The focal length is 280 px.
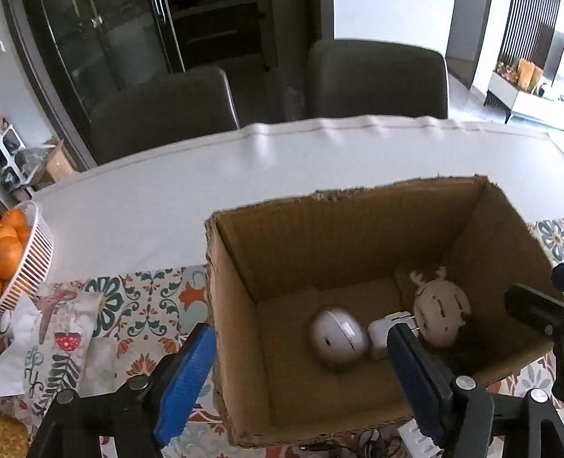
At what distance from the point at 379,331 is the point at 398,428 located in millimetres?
101

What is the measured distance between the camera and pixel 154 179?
1.544ft

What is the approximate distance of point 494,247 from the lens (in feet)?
0.64

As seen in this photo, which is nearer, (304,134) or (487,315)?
(487,315)

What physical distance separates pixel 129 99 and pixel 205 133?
207 mm

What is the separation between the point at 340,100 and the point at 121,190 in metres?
0.54

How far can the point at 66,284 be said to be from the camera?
35.4cm

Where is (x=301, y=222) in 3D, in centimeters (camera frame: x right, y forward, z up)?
(1.4, 20.3, 0.5)

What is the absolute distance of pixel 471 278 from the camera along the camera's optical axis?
234 millimetres

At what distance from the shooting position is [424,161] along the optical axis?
42.7 cm

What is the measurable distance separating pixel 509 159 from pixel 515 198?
12.6 centimetres

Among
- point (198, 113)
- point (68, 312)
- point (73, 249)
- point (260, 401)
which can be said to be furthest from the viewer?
point (198, 113)

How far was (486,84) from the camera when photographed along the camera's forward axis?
6.168 ft

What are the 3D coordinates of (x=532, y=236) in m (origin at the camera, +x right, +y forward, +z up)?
(0.189, 0.149, 0.000)

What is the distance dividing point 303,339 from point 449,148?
43.8 centimetres

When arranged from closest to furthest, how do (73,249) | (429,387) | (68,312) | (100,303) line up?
1. (429,387)
2. (68,312)
3. (100,303)
4. (73,249)

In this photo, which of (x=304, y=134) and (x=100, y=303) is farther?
(x=304, y=134)

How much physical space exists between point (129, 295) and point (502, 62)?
2.95m

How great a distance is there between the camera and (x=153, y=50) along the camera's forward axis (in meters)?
1.09

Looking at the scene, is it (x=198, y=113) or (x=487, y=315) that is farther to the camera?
(x=198, y=113)

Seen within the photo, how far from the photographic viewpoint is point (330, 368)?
24.4 centimetres

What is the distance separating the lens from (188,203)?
419 millimetres

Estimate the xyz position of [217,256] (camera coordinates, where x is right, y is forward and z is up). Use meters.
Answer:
(-0.042, 0.178, -0.018)
